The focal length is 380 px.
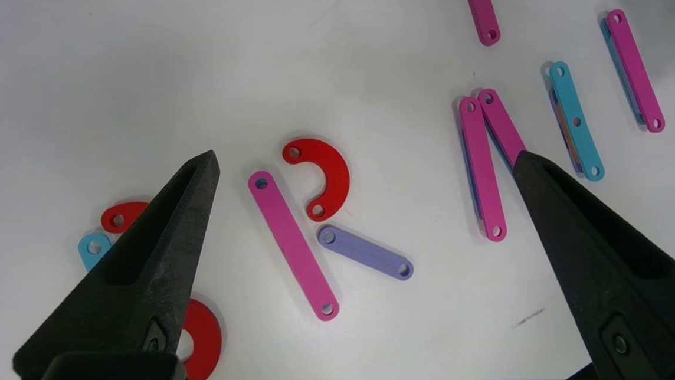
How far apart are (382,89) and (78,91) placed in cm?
23.5

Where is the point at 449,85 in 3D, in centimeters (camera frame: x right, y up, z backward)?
(10.1, 9.4, -33.8)

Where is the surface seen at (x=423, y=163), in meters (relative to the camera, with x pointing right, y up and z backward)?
(0.076, 0.024, -0.333)

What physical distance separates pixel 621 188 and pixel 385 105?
0.261m

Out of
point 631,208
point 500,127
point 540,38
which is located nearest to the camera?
point 500,127

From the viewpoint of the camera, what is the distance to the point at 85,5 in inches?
10.95

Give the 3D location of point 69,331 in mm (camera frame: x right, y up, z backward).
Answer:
(-47, -25, -66)

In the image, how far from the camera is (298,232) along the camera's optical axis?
0.987 feet

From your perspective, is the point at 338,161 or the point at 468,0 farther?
the point at 468,0

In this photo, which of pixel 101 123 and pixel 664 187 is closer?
pixel 101 123

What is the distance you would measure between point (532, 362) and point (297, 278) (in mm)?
240

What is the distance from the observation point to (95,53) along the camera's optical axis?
27.9cm

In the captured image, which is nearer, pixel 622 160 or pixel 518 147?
pixel 518 147

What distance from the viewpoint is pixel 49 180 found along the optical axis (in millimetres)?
273

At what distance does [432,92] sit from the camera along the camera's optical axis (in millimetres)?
334

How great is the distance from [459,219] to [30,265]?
0.336 meters

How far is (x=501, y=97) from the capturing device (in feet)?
1.145

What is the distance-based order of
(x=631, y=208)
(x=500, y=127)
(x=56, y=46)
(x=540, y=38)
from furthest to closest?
(x=631, y=208)
(x=540, y=38)
(x=500, y=127)
(x=56, y=46)

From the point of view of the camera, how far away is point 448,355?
0.339 m

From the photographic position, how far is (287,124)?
12.12 inches

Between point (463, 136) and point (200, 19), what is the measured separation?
0.239 meters

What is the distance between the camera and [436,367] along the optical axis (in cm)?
33.7

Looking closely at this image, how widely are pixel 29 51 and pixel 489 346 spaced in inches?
17.40
